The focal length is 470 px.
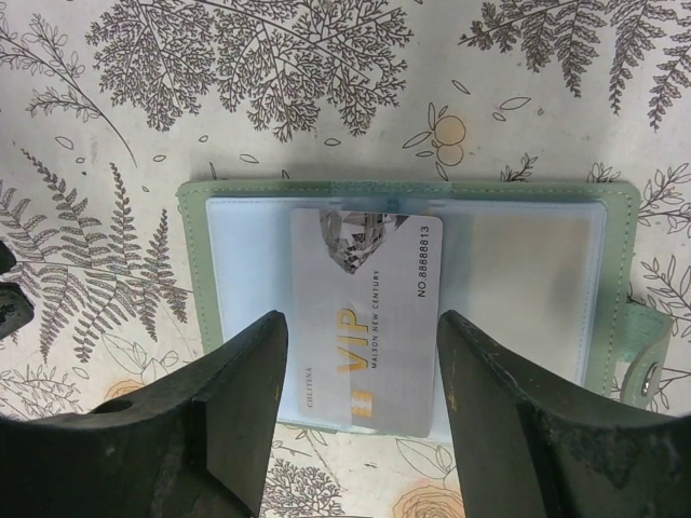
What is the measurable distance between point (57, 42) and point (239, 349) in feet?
0.503

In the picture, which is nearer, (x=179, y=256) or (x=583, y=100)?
(x=583, y=100)

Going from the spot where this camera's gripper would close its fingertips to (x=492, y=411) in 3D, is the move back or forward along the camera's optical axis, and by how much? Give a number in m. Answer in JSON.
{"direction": "back", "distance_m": 0.063}

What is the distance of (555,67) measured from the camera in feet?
0.464

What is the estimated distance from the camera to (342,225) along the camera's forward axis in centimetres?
16.4

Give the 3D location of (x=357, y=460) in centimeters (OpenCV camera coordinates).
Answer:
(0.5, 8.8, 20.1)

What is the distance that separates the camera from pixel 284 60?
16.2cm

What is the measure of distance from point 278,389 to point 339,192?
0.073m

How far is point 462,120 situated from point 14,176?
189 millimetres

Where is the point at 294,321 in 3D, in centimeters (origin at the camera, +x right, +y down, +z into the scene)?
(-1.9, 2.4, 17.8)

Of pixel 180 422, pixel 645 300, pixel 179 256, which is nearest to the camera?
pixel 180 422

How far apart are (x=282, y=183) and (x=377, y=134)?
1.57 inches

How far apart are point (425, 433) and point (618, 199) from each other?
0.372ft

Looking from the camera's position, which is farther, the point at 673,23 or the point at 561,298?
the point at 561,298

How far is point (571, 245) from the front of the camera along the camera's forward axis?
0.506 ft

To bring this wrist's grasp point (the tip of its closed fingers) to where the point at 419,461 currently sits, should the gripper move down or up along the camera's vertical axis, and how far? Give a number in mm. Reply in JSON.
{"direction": "down", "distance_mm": 65}

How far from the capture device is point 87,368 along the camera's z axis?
227mm

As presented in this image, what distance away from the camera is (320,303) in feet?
0.571

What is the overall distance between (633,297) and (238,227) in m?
0.142

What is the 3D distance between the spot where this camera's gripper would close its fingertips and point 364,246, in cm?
3.0

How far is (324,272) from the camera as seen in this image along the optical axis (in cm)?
17.0

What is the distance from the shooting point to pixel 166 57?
0.173 meters

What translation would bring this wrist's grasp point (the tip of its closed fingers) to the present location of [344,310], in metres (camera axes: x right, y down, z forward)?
(-0.005, -0.001, 0.025)

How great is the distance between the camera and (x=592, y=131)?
14.3cm

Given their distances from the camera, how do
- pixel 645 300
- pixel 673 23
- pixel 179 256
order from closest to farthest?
pixel 673 23 → pixel 645 300 → pixel 179 256

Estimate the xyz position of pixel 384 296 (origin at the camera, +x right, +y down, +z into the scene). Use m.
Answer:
(0.015, 0.014, 0.172)

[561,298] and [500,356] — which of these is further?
[561,298]
